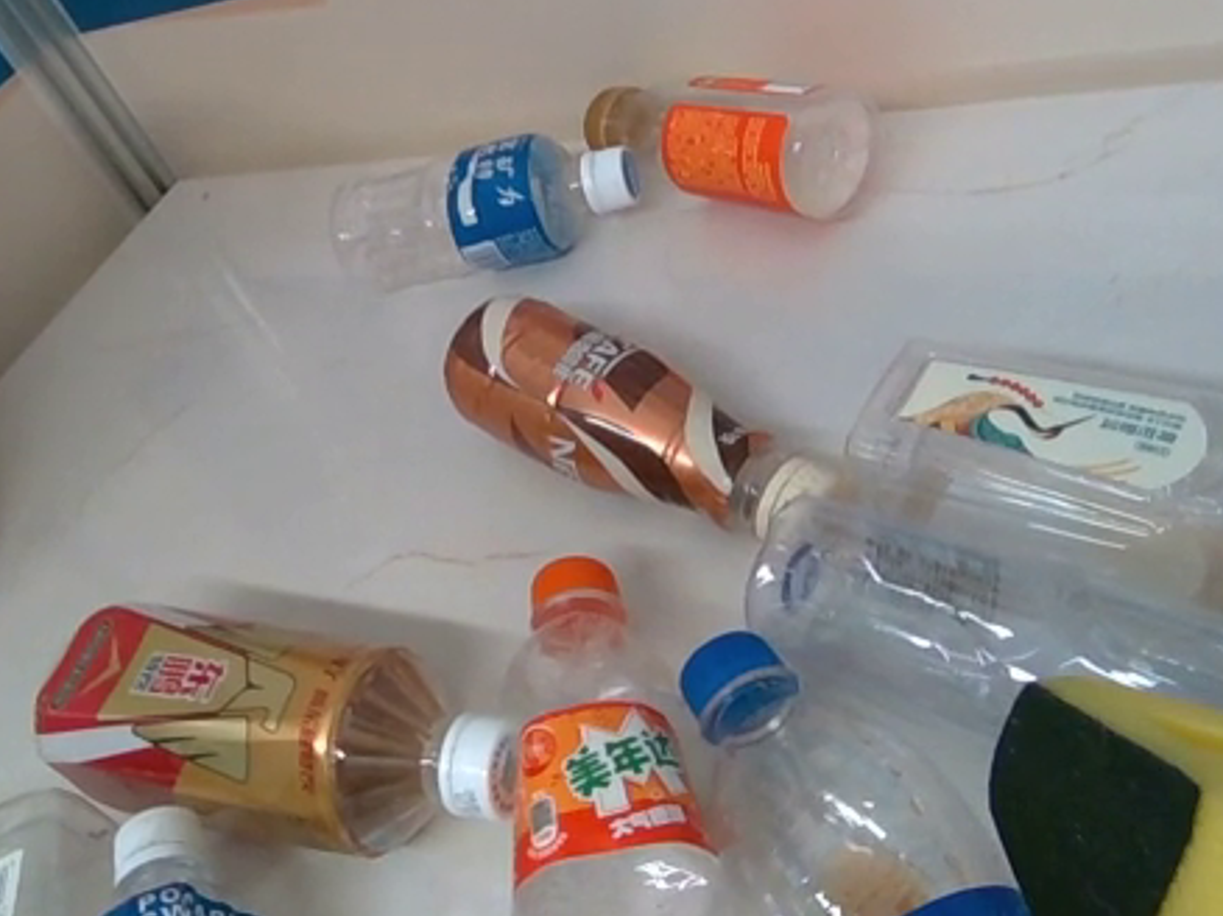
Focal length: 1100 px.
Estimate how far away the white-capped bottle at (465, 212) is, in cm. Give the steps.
Actual size ≈ 16.5 cm
Edge pixels: (333, 242), (635, 175)
Size in pixels = √((635 - 333)² + (242 - 175)²) = 309 px
Depth = focal length × actual size / size in pixels = 1100 × 16.5 / 309 = 58.7 cm
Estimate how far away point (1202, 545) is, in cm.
27.9
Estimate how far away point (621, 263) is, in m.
0.545
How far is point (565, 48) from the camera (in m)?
0.620
